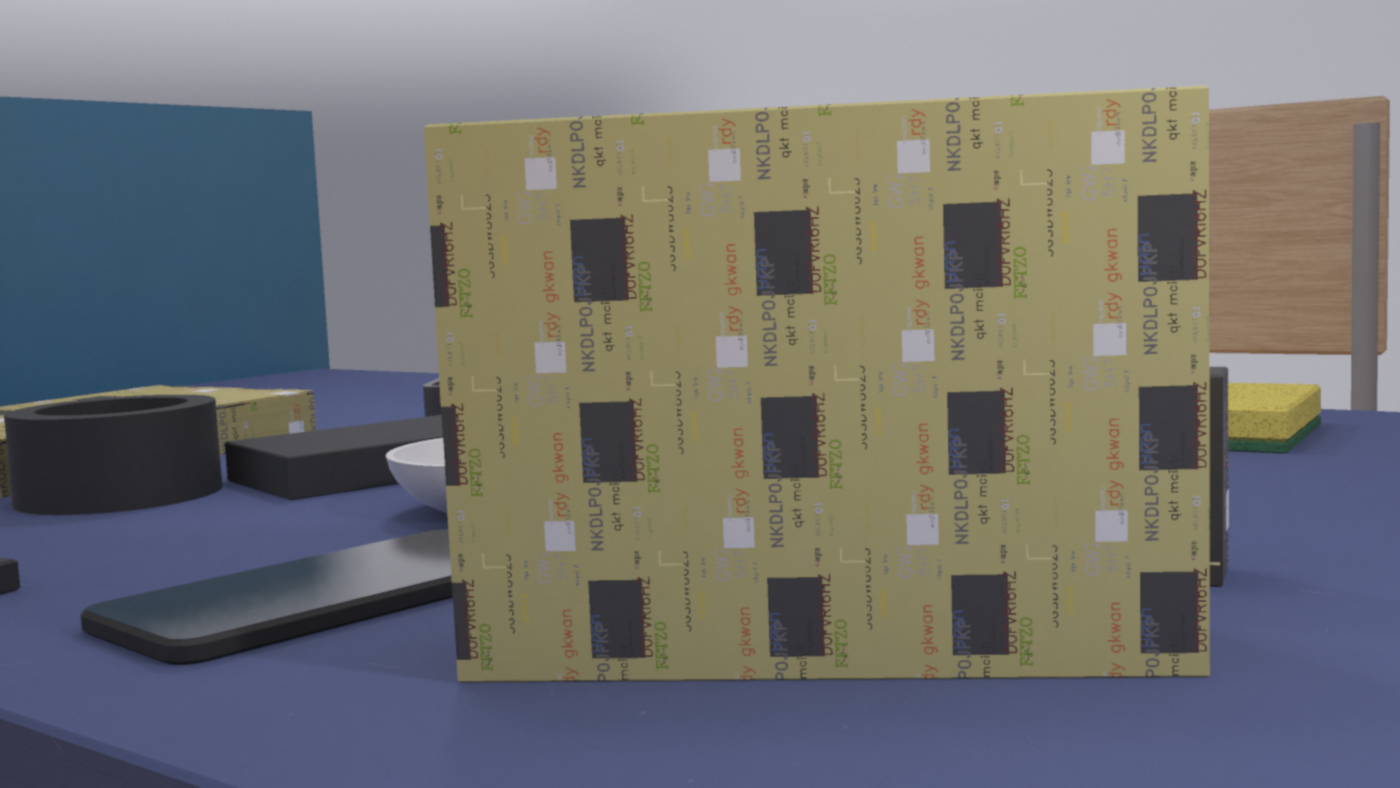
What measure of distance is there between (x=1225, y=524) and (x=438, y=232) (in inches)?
11.28

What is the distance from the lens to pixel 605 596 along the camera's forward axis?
0.414 metres

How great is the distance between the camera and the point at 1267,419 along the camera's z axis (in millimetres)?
754

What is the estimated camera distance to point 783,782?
33.7cm

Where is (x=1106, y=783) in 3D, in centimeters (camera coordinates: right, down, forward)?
(9.2, 8.8, 32.8)

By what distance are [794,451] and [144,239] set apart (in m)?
1.099

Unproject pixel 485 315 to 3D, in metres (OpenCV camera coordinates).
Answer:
(-0.060, -0.022, 0.408)

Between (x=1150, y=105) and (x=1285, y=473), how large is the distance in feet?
1.220

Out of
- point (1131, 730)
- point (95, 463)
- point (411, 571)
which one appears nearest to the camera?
point (1131, 730)

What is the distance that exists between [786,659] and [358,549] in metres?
0.227

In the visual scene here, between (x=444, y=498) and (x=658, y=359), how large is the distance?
26.9 cm

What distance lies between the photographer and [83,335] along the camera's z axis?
1303mm

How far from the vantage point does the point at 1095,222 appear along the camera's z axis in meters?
0.388

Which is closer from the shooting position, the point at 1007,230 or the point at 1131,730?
the point at 1131,730

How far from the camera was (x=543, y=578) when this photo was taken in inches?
16.34

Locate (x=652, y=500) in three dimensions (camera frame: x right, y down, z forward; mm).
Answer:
(-13, 30, 409)

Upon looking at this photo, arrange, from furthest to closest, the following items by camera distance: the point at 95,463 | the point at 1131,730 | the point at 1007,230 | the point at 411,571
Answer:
the point at 95,463 → the point at 411,571 → the point at 1007,230 → the point at 1131,730

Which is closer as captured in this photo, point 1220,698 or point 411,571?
point 1220,698

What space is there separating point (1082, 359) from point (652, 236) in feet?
0.399

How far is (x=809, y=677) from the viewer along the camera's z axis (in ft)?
1.346

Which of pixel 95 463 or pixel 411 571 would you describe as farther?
pixel 95 463

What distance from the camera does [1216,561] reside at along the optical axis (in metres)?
0.492

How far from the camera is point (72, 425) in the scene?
2.345ft
